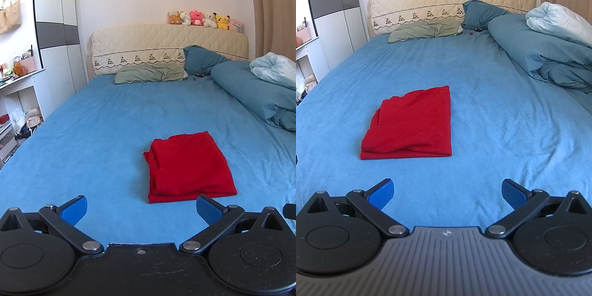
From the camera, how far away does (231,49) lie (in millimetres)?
1497

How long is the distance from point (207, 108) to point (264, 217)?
0.843 m

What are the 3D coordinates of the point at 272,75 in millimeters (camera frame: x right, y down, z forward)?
(670, -401, 658)

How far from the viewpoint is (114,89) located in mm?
1222

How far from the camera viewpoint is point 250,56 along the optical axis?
1461mm

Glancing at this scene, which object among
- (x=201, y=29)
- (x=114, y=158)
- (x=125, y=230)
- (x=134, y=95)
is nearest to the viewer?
(x=125, y=230)

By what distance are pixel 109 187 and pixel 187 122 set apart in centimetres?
43.8

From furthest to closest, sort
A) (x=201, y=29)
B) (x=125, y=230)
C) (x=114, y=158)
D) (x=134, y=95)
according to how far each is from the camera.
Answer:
(x=201, y=29) → (x=134, y=95) → (x=114, y=158) → (x=125, y=230)

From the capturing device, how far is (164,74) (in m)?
1.355

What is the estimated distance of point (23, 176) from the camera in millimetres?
461

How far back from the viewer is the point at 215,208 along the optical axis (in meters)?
0.101

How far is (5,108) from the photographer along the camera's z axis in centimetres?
93.5

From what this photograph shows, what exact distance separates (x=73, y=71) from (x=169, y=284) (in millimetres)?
1824

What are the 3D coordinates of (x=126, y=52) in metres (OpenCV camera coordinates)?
(-0.219, -1.013, 1.575)

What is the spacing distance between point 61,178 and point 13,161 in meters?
0.307

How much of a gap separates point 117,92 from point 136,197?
3.017 ft

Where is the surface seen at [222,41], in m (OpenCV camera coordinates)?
(0.837, -1.200, 1.466)

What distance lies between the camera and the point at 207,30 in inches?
56.51

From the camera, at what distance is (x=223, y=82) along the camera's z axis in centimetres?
107.0

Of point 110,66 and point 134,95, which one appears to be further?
point 110,66

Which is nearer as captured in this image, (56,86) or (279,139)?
(279,139)

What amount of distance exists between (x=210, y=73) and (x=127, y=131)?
125.7 centimetres

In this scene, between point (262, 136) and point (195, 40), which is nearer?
point (262, 136)
